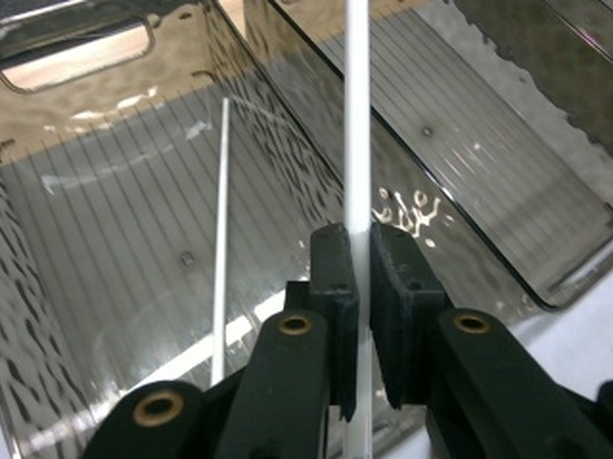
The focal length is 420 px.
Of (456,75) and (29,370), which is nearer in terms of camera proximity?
(29,370)

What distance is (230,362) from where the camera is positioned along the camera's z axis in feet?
0.738

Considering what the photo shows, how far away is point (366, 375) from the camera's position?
0.091m

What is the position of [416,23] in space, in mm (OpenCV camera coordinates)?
(92, -171, 341)

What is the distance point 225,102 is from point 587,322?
0.914 ft

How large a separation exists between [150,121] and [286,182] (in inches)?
4.08

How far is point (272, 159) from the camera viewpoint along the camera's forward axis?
26.8cm

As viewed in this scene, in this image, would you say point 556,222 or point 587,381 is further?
point 556,222

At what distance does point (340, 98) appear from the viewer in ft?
0.734

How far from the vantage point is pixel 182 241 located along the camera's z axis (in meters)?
0.251

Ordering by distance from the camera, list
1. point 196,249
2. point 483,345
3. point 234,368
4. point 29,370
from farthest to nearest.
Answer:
point 196,249 > point 234,368 > point 29,370 > point 483,345

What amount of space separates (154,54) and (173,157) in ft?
0.225

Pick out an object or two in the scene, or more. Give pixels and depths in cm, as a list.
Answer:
- white chopstick (355, 115): 8.7 cm

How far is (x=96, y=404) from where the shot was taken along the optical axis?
0.214 metres

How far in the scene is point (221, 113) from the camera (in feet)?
0.954

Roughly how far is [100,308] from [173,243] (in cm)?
5.2

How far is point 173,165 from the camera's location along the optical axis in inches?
10.69

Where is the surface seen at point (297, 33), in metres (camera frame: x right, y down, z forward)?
(-0.004, -0.107, 0.226)
